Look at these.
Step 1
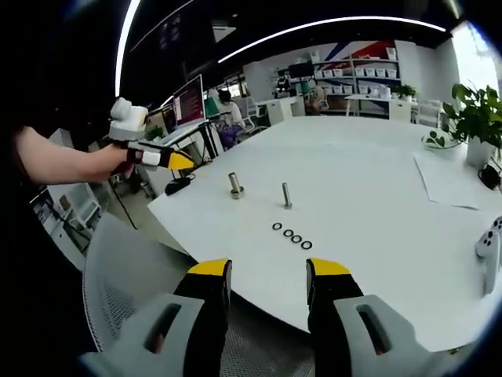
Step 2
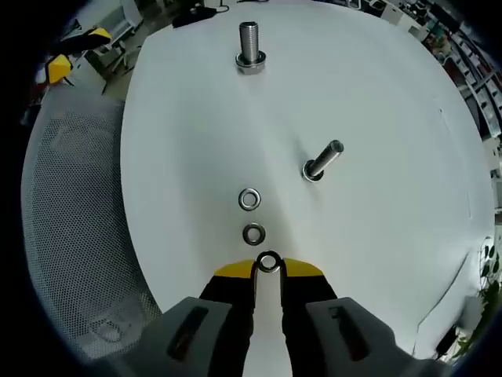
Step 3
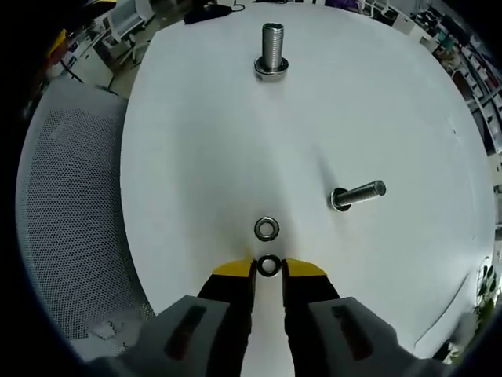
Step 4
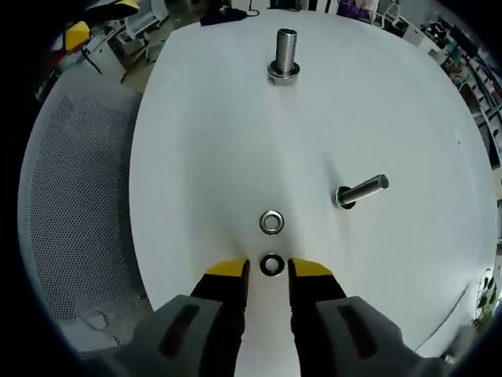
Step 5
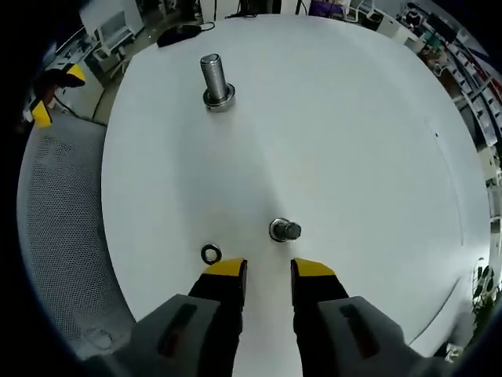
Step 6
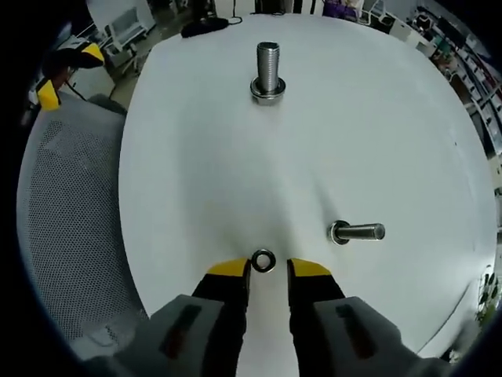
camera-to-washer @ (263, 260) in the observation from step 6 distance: 0.124 meters
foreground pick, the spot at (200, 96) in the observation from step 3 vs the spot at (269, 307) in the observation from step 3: the spot at (269, 307) in the observation from step 3
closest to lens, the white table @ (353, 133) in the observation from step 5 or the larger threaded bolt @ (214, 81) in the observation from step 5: the larger threaded bolt
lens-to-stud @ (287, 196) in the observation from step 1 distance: 0.338 meters
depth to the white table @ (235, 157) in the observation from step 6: 0.146 meters
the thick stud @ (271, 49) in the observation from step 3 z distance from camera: 0.115 meters
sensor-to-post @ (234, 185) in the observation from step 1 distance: 0.415 meters
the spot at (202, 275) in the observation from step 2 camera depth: 0.133 meters
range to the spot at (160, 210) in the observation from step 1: 0.474 meters
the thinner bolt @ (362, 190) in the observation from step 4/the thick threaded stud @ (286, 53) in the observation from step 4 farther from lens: the thick threaded stud
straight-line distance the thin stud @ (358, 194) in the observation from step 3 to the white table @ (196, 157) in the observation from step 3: 0.132 meters
